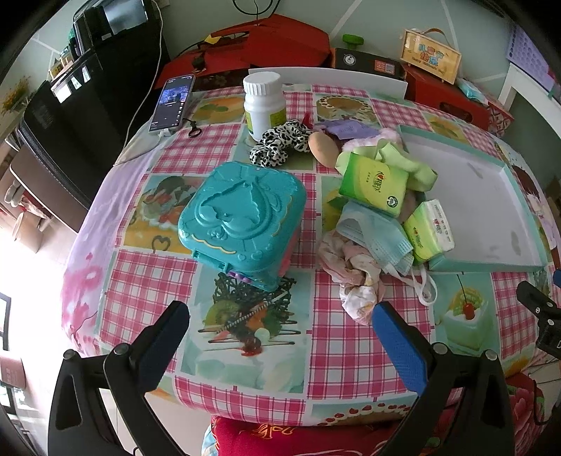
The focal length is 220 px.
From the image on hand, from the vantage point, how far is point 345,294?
175 mm

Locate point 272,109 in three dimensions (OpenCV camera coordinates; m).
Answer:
(-0.010, -0.172, 0.246)

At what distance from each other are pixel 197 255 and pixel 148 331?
0.071 m

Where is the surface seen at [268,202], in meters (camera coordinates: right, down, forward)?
(-0.008, -0.025, 0.139)

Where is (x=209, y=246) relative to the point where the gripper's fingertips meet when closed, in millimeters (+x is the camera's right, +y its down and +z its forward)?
(-44, -32, 0)

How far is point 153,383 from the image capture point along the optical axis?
5.9 cm

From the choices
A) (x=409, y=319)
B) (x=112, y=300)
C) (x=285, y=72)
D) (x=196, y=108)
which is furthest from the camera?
(x=285, y=72)

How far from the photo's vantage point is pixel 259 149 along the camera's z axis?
256 mm

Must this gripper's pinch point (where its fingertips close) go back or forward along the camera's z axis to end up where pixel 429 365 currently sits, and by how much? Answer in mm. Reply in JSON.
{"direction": "back", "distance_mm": 78}

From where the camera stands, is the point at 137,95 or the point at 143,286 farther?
the point at 137,95

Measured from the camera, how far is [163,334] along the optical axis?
0.242ft

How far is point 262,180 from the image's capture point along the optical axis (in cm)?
15.0

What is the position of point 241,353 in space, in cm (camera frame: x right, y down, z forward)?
(-3.3, 9.9, 17.0)

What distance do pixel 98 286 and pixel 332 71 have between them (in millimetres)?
617

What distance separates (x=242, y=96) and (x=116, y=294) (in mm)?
422

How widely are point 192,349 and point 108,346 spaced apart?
0.121 meters

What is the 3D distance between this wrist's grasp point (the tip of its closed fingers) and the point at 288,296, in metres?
0.069

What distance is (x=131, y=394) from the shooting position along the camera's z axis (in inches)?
1.59

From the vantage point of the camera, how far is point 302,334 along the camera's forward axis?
0.579 feet

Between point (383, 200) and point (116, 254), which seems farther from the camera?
point (116, 254)

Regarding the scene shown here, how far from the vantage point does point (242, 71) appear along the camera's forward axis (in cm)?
50.4

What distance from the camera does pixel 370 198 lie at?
18.6 cm

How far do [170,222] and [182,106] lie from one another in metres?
0.277

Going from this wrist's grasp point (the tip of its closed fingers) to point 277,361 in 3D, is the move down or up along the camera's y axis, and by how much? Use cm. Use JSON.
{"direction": "down", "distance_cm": 6.8}

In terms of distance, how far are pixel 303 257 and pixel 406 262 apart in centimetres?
10.3

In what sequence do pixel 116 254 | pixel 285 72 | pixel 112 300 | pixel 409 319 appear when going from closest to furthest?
pixel 409 319
pixel 112 300
pixel 116 254
pixel 285 72

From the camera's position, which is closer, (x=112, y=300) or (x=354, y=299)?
(x=354, y=299)
